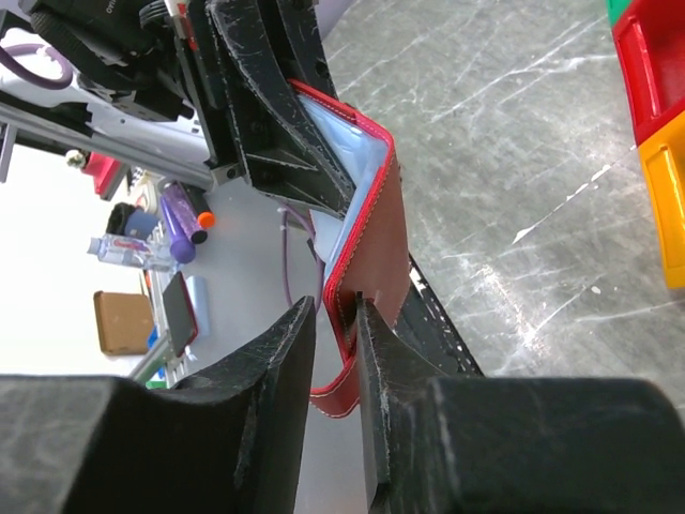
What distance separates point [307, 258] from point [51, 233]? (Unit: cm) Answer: About 261.9 centimetres, straight-line.
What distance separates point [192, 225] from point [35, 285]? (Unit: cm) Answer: About 211.4 centimetres, straight-line.
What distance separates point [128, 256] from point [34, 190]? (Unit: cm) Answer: About 246.6 centimetres, straight-line.
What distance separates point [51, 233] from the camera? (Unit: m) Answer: Somewhere near 2.555 metres.
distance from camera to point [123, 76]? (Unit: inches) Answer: Somewhere near 10.7 inches.
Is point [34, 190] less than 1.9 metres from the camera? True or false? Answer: false
